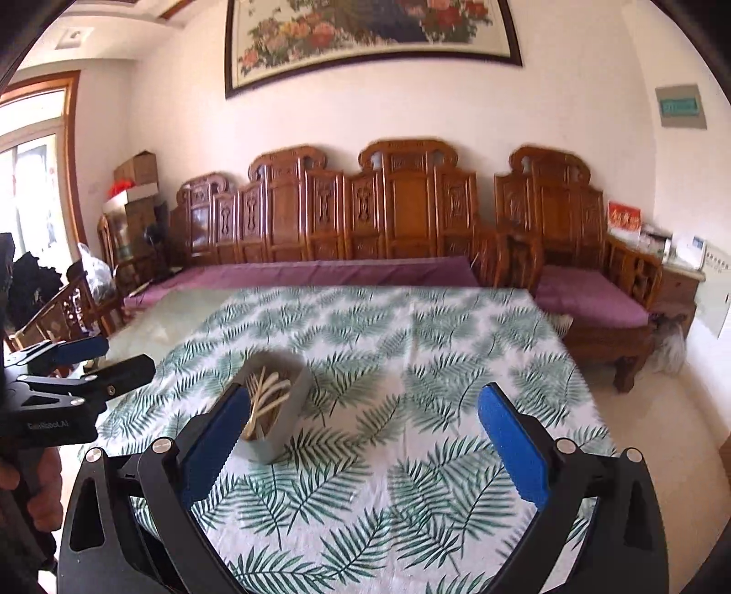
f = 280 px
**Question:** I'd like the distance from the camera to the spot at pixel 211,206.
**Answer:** 162.7 cm

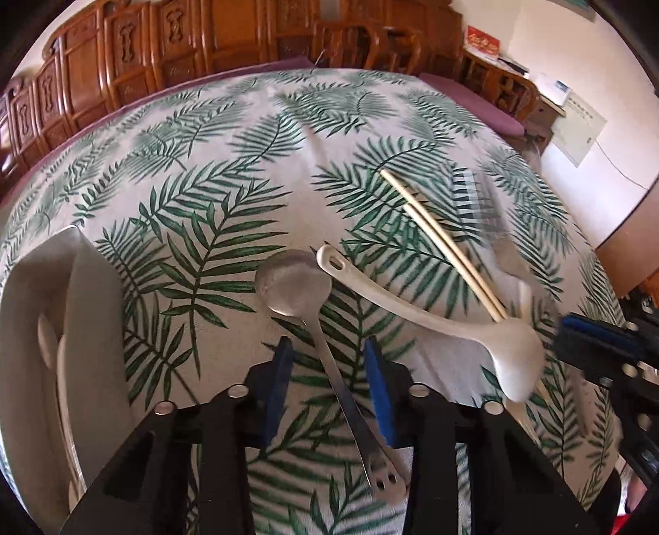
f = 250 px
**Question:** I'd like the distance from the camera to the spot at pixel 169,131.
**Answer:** 23.3 cm

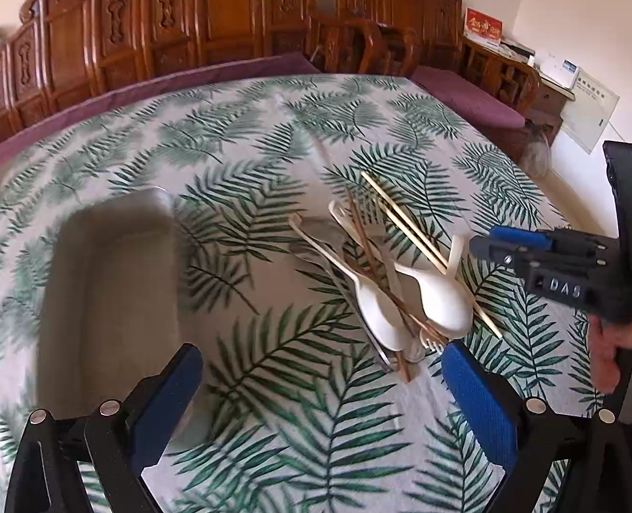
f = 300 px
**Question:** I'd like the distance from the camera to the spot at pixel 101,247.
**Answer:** 24.4 cm

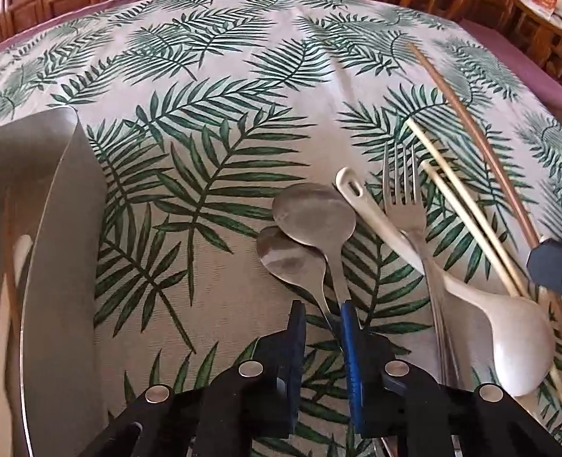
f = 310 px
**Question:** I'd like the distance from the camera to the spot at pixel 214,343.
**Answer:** 12.8 cm

